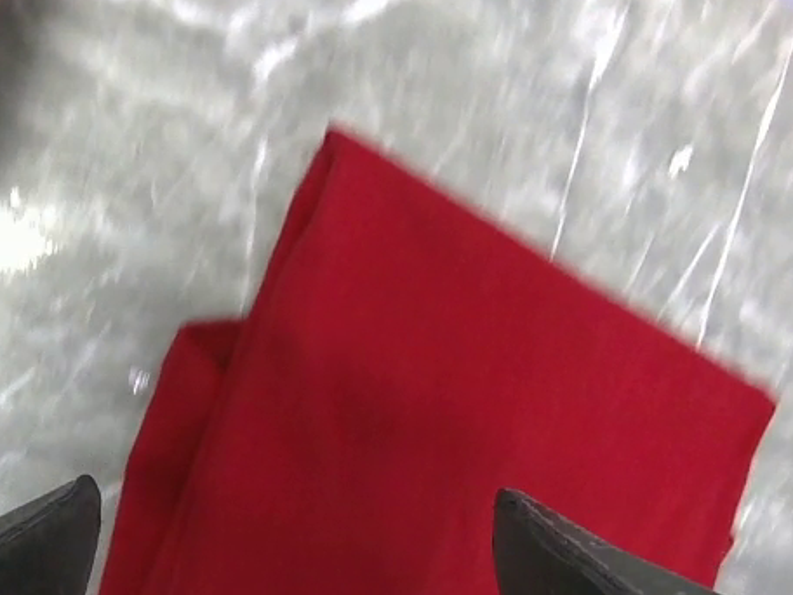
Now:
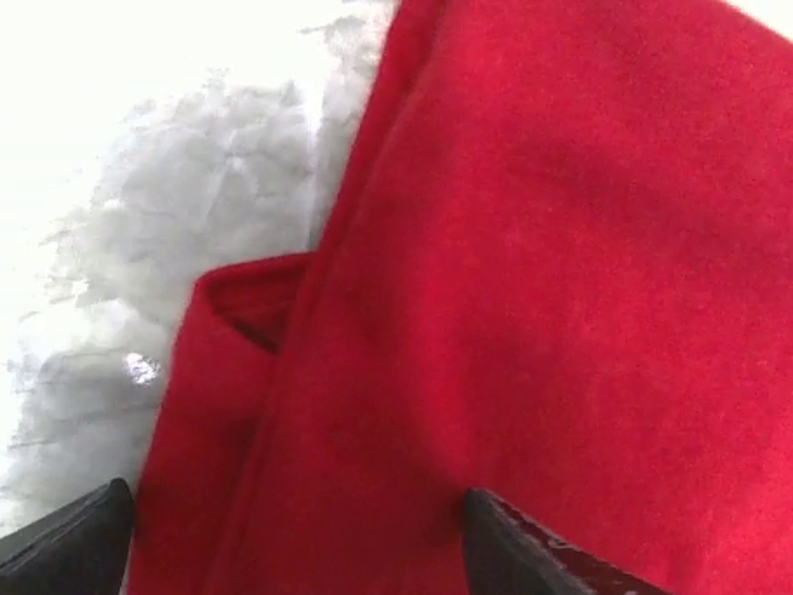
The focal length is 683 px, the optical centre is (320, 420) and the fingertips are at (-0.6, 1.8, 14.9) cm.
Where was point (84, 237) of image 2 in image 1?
[111, 300]
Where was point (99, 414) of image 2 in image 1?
[108, 410]
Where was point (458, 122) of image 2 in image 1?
[327, 250]
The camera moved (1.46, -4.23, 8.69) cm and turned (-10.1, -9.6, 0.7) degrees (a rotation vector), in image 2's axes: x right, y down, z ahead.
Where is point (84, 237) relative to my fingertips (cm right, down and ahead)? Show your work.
Same point in image 1: (111, 300)
Lens distortion: small
Without the rotation = (111, 300) rotated by (10.1, 9.6, -0.7) degrees = (222, 179)
Parallax in x = 222 − 84 = 138 px
Pixels from centre = 222 − 320 = -98 px
Depth = (focal length × move right − pixels from centre × move ahead) / parallax = (683 × 1.46 − (-98) × 8.69) / 138 = (997.18 − (-851.62)) / 138 = 1848.8 / 138 = 13.4 cm
Right of the camera = (x − centre x) × depth / focal length = (84 − 320) × 13.4 / 683 = -4.6 cm
Down from the camera = (y − centre y) × depth / focal length = (237 − 420) × 13.4 / 683 = -3.6 cm
Offset = (right, down, depth) − fingertips = (-4.6, -3.6, 13.4) − (-0.6, 1.8, 14.9) = (-4.0, -5.4, -1.5) cm
Would the fingertips close on that exact spot? no
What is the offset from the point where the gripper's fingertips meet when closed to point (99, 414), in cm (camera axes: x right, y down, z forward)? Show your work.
Same point in image 1: (108, 410)
Lens distortion: small
Without the rotation = (108, 410) rotated by (10.1, 9.6, -0.7) degrees = (225, 292)
Parallax in x = 225 − 99 = 126 px
Pixels from centre = 225 − 320 = -95 px
Depth = (focal length × move right − pixels from centre × move ahead) / parallax = (683 × 1.46 − (-95) × 8.69) / 126 = (997.18 − (-825.55)) / 126 = 1822.73 / 126 = 14.5 cm
Right of the camera = (x − centre x) × depth / focal length = (99 − 320) × 14.5 / 683 = -4.7 cm
Down from the camera = (y − centre y) × depth / focal length = (414 − 420) × 14.5 / 683 = -0.1 cm
Offset = (right, down, depth) − fingertips = (-4.7, -0.1, 14.5) − (-0.6, 1.8, 14.9) = (-4.1, -1.9, -0.4) cm
Would the fingertips close on that exact spot? maybe
